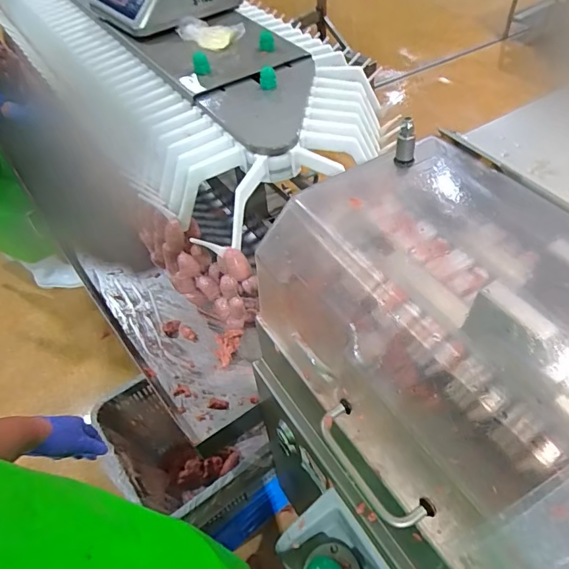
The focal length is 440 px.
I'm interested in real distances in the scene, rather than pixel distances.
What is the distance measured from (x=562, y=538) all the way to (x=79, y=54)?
131.1 centimetres

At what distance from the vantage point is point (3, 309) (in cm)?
194.8

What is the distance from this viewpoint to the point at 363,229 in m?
0.547

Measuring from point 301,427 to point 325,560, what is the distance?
0.549ft

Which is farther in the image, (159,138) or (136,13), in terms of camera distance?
(136,13)

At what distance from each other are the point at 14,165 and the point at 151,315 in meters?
0.844

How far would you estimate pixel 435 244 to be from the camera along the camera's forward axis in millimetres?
529

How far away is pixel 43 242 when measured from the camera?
5.633ft

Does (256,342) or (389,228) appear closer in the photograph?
(389,228)

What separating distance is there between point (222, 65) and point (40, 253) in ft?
3.998

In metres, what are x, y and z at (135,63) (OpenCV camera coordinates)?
(-0.318, -0.474, 0.996)

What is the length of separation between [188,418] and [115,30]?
86.1cm

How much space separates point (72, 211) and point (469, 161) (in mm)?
1425

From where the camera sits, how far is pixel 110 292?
1060 mm

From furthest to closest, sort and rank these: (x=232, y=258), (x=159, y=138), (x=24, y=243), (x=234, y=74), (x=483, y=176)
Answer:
(x=24, y=243) > (x=234, y=74) > (x=159, y=138) > (x=232, y=258) > (x=483, y=176)

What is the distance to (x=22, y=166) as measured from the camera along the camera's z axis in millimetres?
1481

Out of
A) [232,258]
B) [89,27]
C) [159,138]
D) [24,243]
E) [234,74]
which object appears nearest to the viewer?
[232,258]

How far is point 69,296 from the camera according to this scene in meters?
1.990

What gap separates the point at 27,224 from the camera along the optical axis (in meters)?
1.666

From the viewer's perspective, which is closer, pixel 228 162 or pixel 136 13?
pixel 228 162

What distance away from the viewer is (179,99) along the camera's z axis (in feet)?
2.871

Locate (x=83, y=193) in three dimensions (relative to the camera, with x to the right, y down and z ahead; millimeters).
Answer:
(-652, -292, 1500)

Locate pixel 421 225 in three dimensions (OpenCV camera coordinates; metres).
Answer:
(0.167, -0.071, 0.533)
